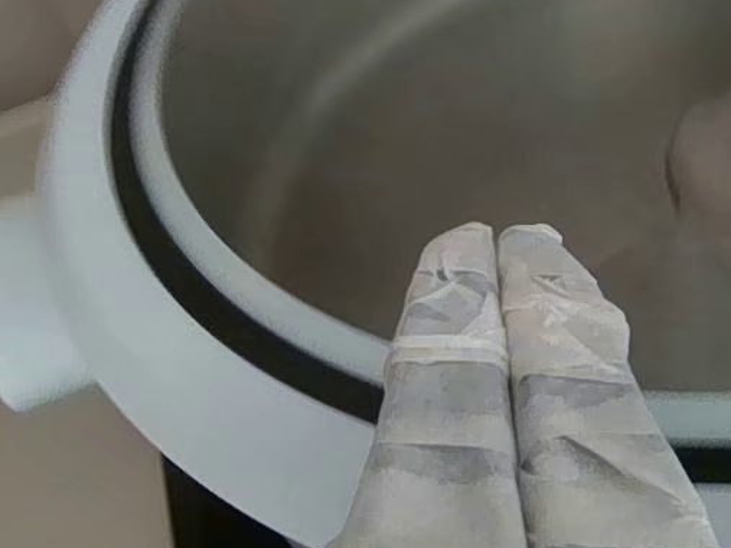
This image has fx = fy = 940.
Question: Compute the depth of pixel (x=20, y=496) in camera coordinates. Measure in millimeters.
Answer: 346 mm

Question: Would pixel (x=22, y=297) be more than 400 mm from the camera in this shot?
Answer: No

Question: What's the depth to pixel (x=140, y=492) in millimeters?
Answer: 333 mm

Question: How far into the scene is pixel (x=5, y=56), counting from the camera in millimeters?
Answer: 452 mm

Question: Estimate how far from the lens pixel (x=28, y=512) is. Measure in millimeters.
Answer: 341 mm

